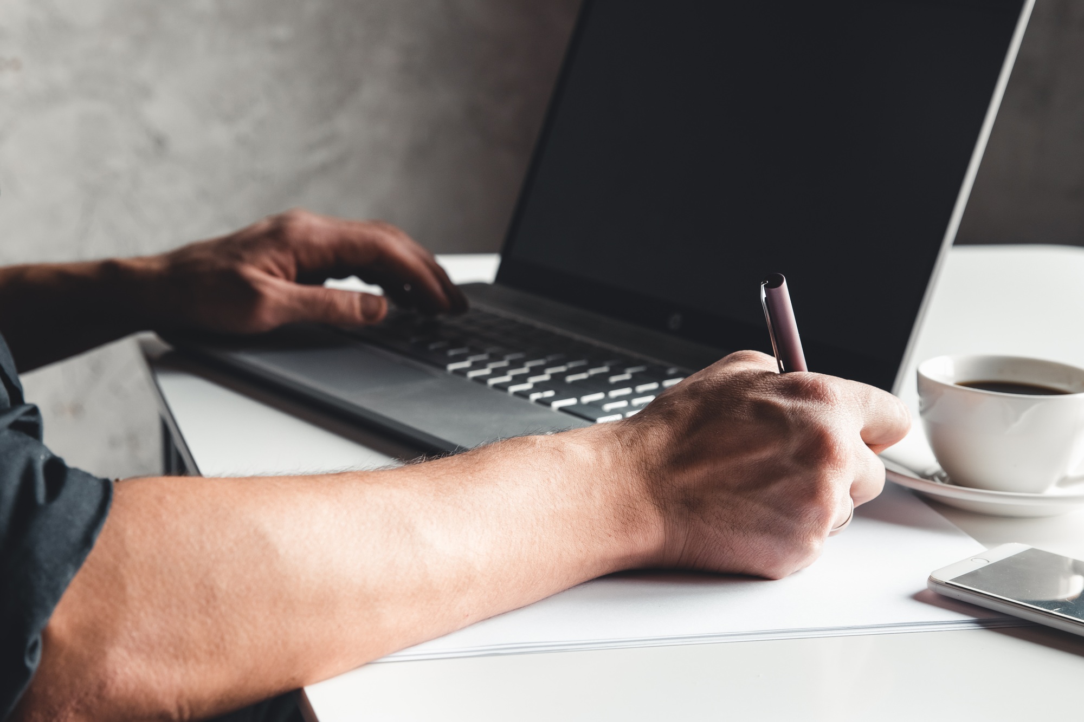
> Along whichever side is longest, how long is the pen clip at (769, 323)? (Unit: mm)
37 millimeters
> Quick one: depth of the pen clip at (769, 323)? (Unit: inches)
23.0 inches
